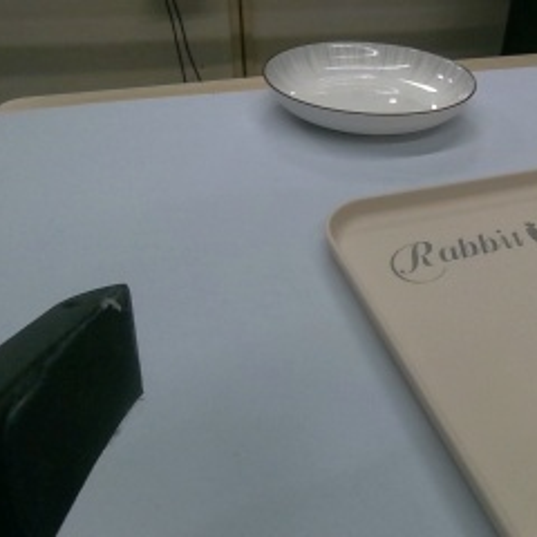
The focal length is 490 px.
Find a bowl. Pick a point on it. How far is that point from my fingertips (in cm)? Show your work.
Where the fingertips would meet: pixel (366, 296), depth ≈ 11.2 cm
Bowl: pixel (363, 88), depth ≈ 45.2 cm
Ahead = object depth - fingertip depth = 45.2 - 11.2 = 34.0 cm
Right of the fingertips ≈ 3.0 cm
Down from the fingertips ≈ -17.4 cm
Straight-line distance = √(ahead² + right² + down²) = √(34.0² + 3.0² + (-17.4)²) = 38.3 cm
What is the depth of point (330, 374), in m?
0.204
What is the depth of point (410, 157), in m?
0.361
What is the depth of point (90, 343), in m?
0.074
